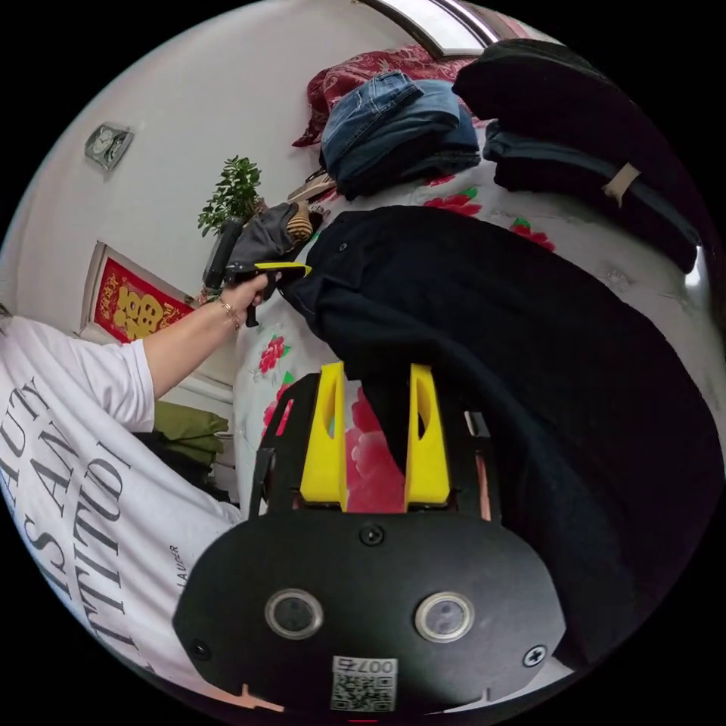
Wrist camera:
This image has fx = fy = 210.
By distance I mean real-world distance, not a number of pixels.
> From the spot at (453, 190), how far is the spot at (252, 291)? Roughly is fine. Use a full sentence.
The estimated distance from the spot at (252, 291) to the spot at (453, 190) is 0.39m.
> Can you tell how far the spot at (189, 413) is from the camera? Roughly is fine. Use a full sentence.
In this image, the depth of the spot at (189, 413) is roughly 0.83m.
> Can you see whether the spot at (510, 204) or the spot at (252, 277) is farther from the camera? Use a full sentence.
Of the spot at (510, 204) and the spot at (252, 277), the camera is farther from the spot at (252, 277).
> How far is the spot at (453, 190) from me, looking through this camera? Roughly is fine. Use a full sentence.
Judging by eye, the spot at (453, 190) is 0.28m from the camera.
